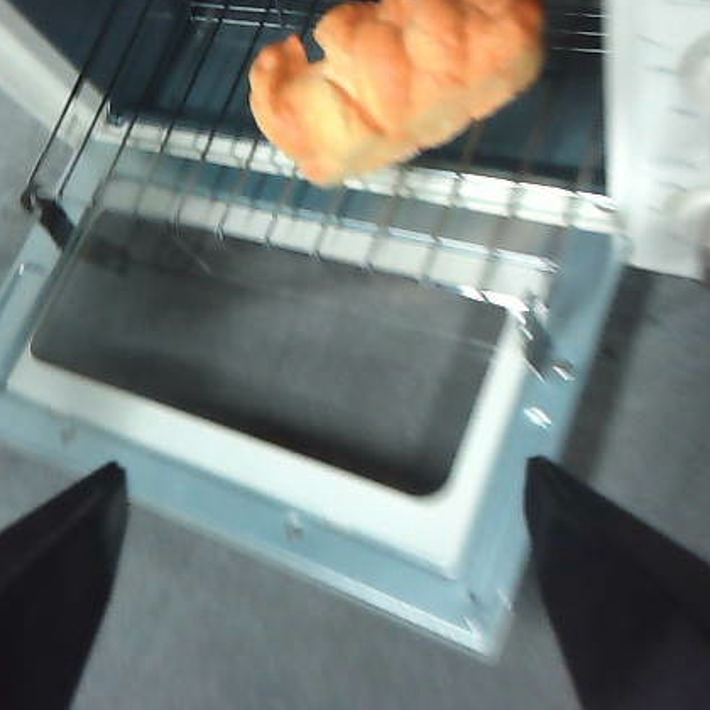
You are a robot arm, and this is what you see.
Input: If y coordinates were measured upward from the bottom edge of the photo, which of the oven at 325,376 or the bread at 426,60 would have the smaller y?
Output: the oven
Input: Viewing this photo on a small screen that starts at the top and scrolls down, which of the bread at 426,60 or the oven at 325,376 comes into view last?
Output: the oven
